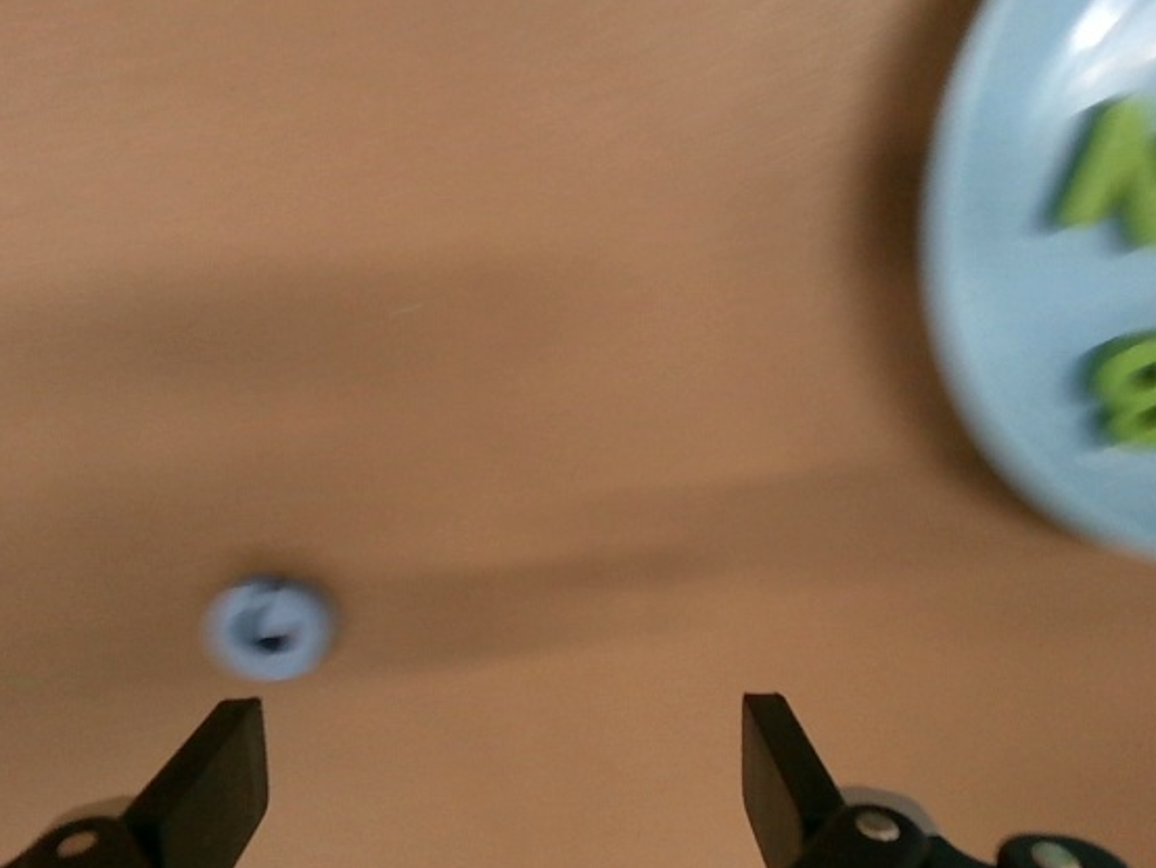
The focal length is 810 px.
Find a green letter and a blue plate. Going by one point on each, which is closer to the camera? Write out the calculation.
Green letter: at (1148, 375), depth ~ 21.5 cm
Blue plate: at (1102, 9), depth ~ 19.1 cm
Depths: 19.1 < 21.5
Answer: blue plate
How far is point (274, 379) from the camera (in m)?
0.222
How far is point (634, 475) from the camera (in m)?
0.231
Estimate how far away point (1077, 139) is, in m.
0.200
